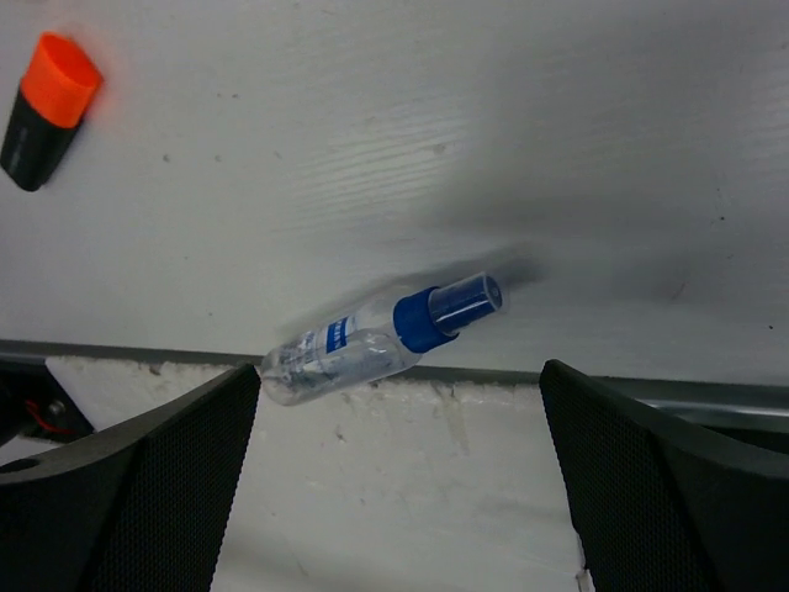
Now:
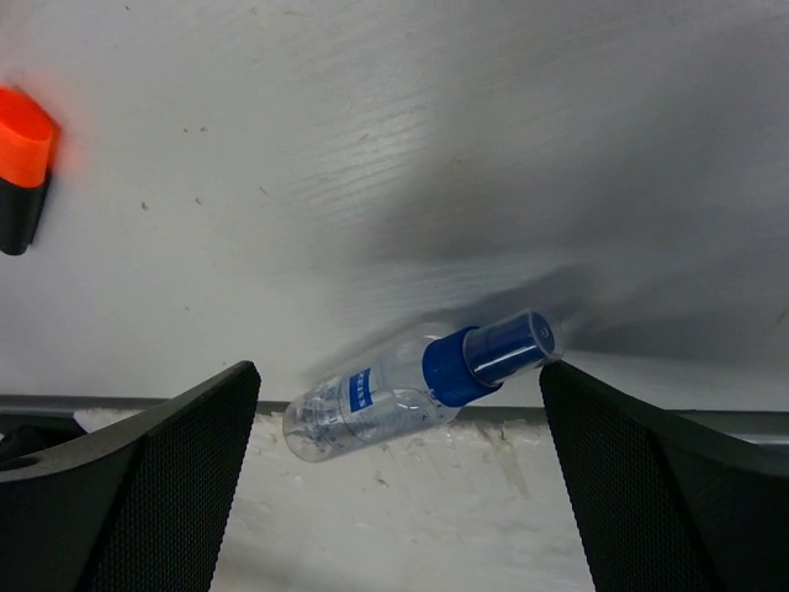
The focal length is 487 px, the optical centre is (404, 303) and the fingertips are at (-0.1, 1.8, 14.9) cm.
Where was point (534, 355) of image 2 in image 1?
[485, 309]
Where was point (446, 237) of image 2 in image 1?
[425, 210]
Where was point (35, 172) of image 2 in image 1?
[71, 114]
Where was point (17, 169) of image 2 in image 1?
[57, 109]
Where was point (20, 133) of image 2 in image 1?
[69, 77]
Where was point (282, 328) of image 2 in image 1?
[272, 283]
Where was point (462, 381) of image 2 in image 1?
[426, 330]
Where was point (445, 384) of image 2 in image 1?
[411, 331]
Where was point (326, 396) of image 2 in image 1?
[304, 341]
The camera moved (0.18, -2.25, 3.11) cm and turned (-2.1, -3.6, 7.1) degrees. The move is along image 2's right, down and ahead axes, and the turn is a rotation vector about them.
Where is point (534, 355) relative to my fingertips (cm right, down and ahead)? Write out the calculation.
Match in image 1: (485, 309)
Lens distortion: small
Without the rotation = (485, 309) rotated by (2.1, 3.6, -7.1) degrees = (516, 279)
Shift in y = 279 - 355 = -76 px
Pixels from centre = 279 - 303 = -24 px
Depth = (focal length · move down - pixels from centre · move ahead) / shift = (487 · (-2.25) - (-24) · 3.11) / (-76) = (-1095.75 - (-74.64)) / (-76) = -1021.11 / (-76) = 13.4 cm
Right of the camera = (x - centre x) · depth / focal length = (534 - 404) · 13.4 / 487 = 3.6 cm
Down from the camera = (y - centre y) · depth / focal length = (355 - 303) · 13.4 / 487 = 1.4 cm
From the fingertips = (right, down, depth) - fingertips = (3.6, 1.4, 13.4) - (-0.1, 1.8, 14.9) = (3.7, -0.4, -1.5) cm
Between the fingers? maybe
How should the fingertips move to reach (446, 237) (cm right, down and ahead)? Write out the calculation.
Match in image 1: (425, 210)
Lens distortion: small
Without the rotation = (425, 210) rotated by (2.1, 3.6, -7.1) degrees = (443, 187)
Shift in y = 187 - 237 = -50 px
Pixels from centre = 187 - 303 = -116 px
Depth = (focal length · move down - pixels from centre · move ahead) / shift = (487 · (-2.25) - (-116) · 3.11) / (-50) = (-1095.75 - (-360.76)) / (-50) = -734.99 / (-50) = 14.7 cm
Right of the camera = (x - centre x) · depth / focal length = (446 - 404) · 14.7 / 487 = 1.3 cm
Down from the camera = (y - centre y) · depth / focal length = (237 - 303) · 14.7 / 487 = -2.0 cm
From the fingertips = (right, down, depth) - fingertips = (1.3, -2.0, 14.7) - (-0.1, 1.8, 14.9) = (1.4, -3.8, -0.2) cm
Between the fingers? no
